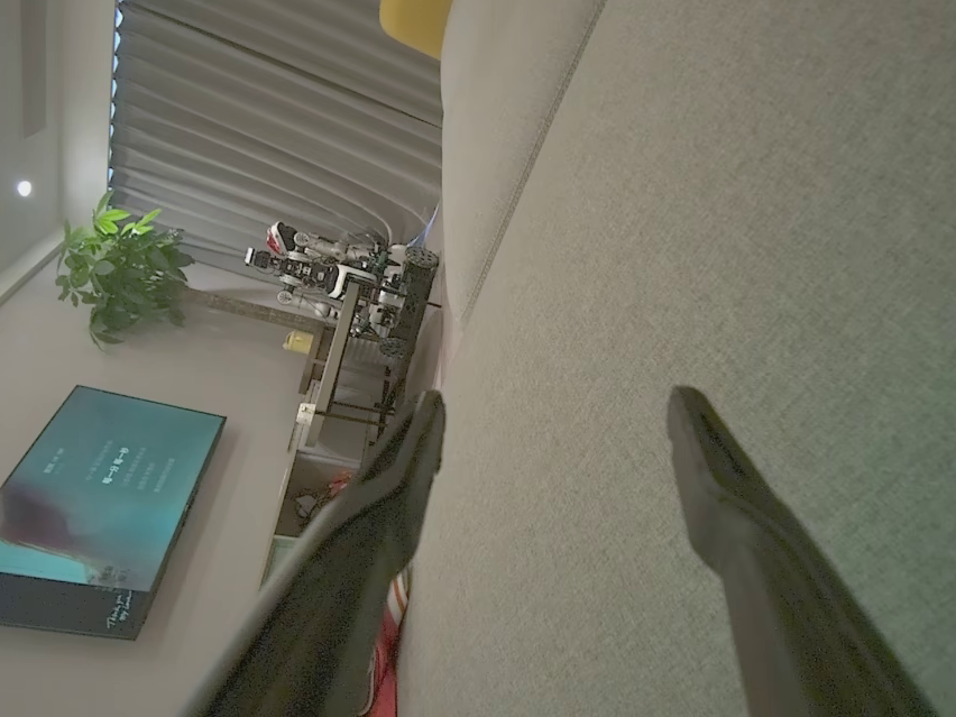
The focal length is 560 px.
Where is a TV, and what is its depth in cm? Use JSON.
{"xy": [54, 567], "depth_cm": 206.4}
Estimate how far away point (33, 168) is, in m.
3.148
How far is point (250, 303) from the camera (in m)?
3.549
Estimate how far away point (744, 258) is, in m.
0.192
